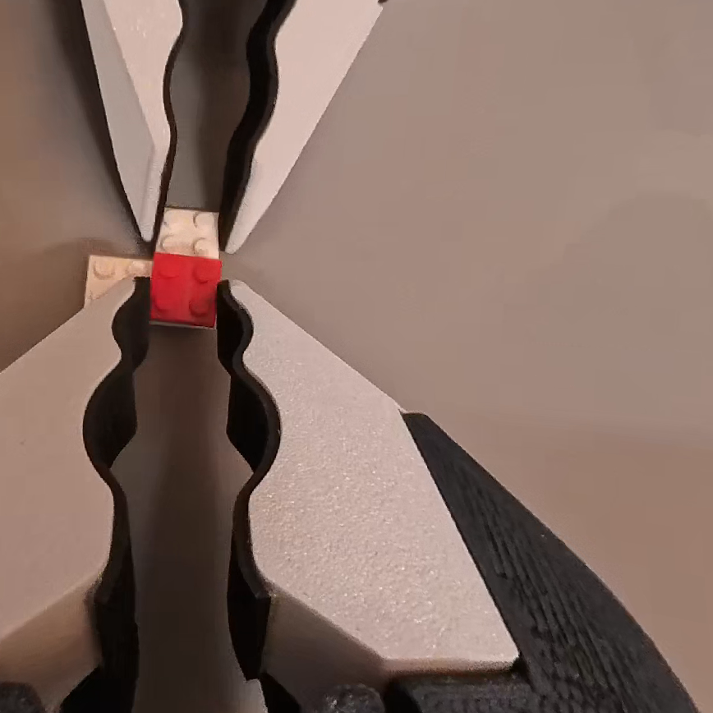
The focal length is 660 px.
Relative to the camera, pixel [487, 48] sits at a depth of 235 millimeters.
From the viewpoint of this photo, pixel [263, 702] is 141 millimeters away.
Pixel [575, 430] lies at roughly 200 millimeters from the camera.
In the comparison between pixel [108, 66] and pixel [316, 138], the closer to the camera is pixel [108, 66].
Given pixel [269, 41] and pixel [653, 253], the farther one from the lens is pixel [653, 253].
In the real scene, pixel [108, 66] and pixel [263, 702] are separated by 142 millimeters, point to point.
